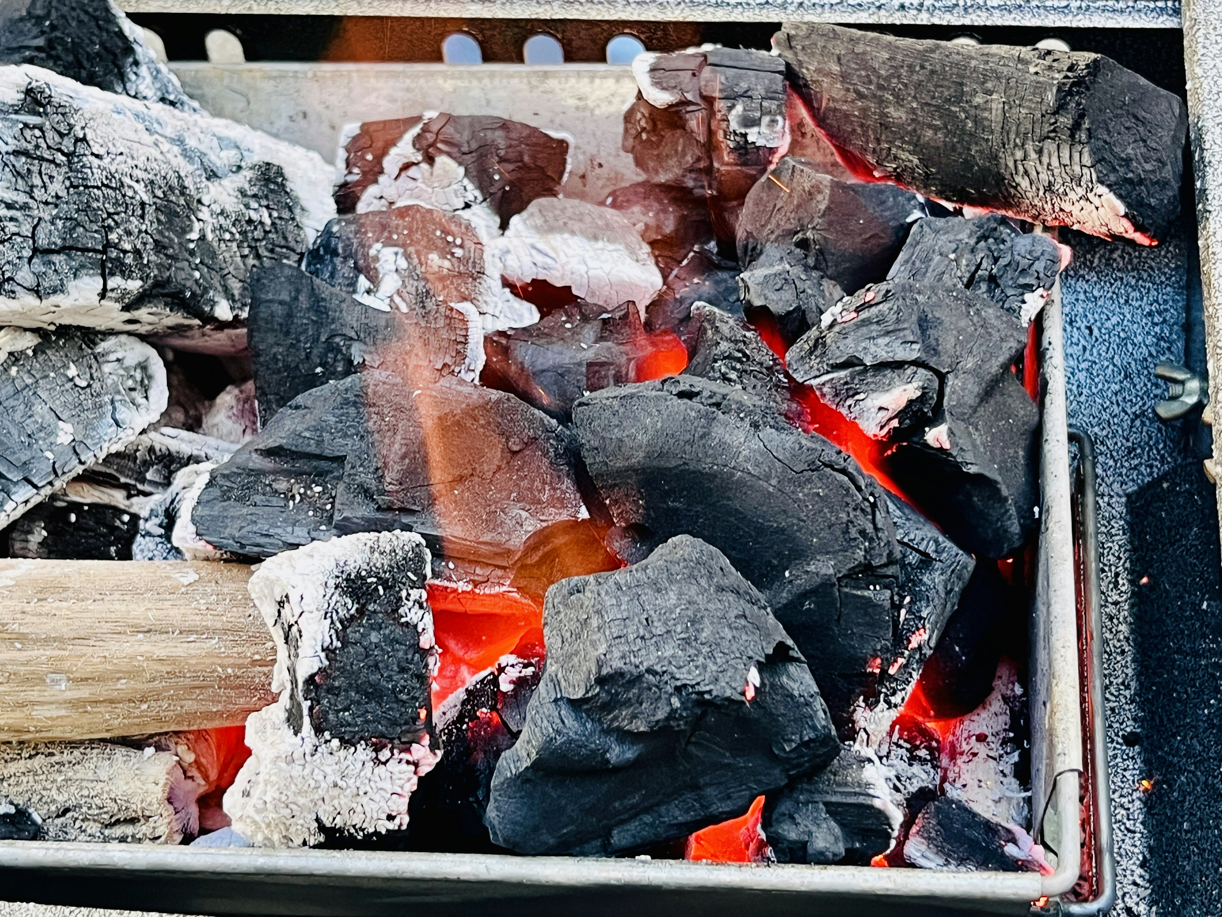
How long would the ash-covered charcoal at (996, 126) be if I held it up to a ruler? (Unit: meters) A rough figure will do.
0.14 m, roughly.
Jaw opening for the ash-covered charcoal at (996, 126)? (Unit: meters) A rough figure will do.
0.05 m, roughly.
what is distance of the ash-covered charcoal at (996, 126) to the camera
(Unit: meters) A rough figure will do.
0.53 m or so.
